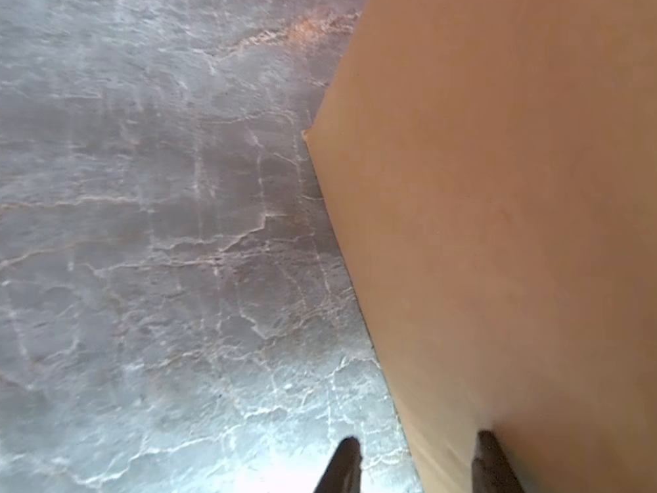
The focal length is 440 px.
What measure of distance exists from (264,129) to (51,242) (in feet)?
0.246

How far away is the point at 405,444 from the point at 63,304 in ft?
0.417

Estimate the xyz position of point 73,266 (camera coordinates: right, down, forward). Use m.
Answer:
(-0.078, 0.005, 0.162)

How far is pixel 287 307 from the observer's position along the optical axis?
17.4 cm

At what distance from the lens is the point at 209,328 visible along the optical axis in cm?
16.9

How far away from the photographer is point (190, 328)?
0.168 meters

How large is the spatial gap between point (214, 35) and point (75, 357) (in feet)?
0.368

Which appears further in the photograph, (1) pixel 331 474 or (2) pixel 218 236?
(2) pixel 218 236

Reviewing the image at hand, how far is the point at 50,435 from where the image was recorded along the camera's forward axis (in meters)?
0.160

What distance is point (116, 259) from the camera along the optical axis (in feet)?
0.540

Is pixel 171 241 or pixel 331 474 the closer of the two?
pixel 331 474

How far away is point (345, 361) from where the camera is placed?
0.177 m

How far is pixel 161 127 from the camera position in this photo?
169 millimetres

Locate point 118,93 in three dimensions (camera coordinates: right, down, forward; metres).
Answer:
(-0.070, -0.050, 0.167)

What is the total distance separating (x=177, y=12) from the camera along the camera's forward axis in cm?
17.1

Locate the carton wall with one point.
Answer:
(645,224)

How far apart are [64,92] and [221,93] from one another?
0.048 meters
